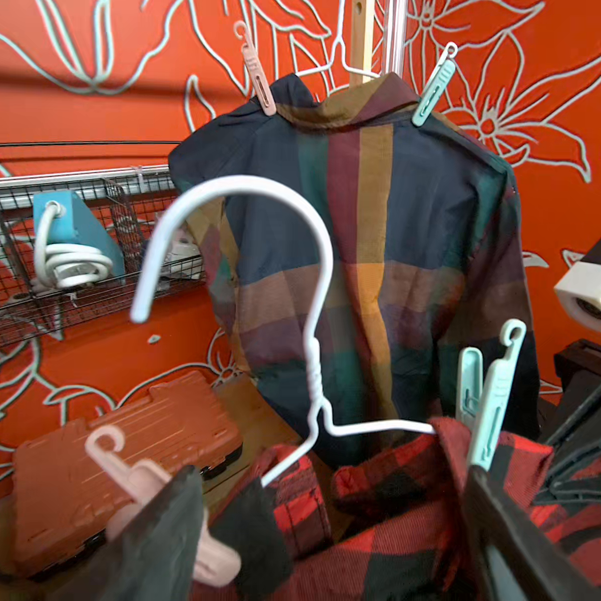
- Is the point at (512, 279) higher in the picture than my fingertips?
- Yes.
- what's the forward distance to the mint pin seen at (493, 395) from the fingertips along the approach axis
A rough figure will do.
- 6 cm.
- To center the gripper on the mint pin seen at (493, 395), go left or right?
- Right.
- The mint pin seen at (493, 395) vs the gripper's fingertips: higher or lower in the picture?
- Higher.
